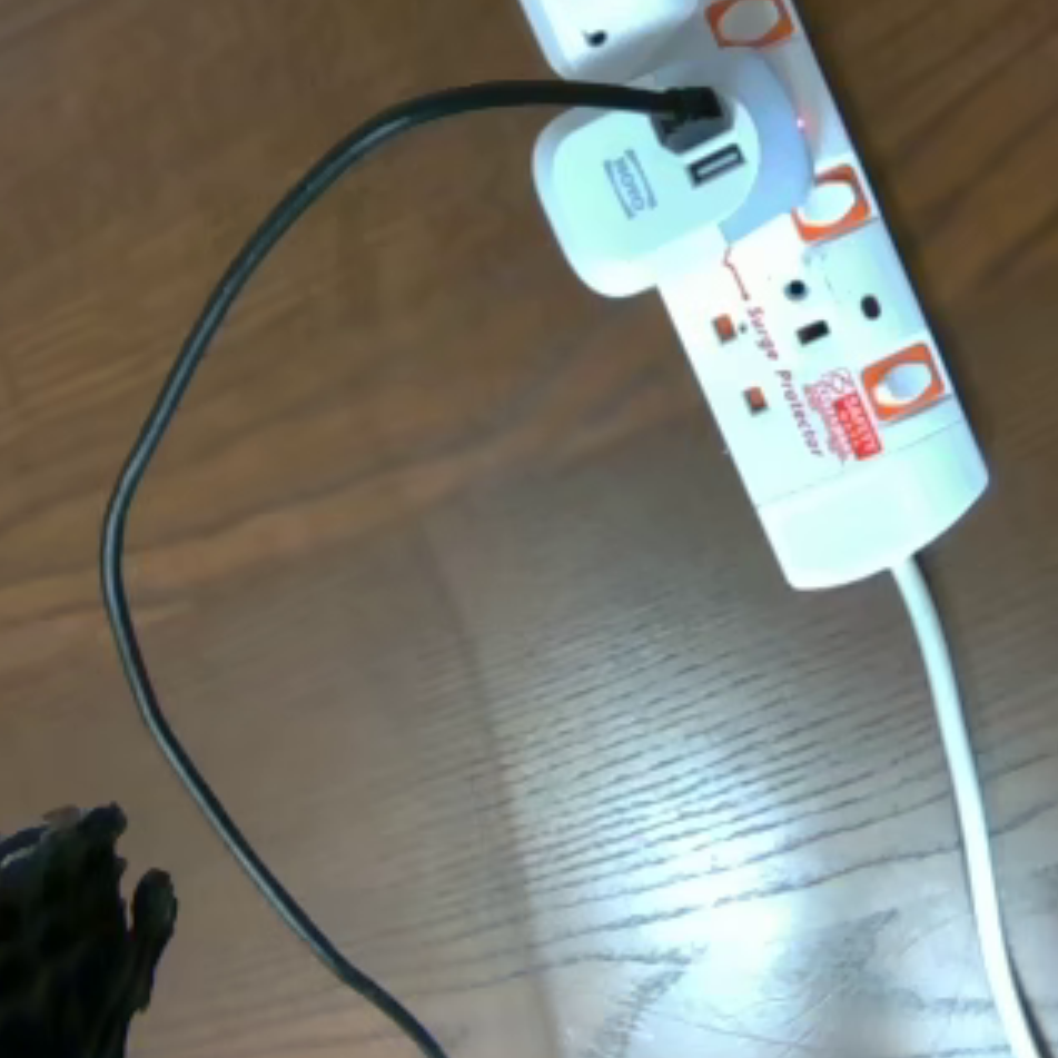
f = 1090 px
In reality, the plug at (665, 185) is 4 centimetres wide.
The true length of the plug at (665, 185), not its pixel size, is 7 centimetres.
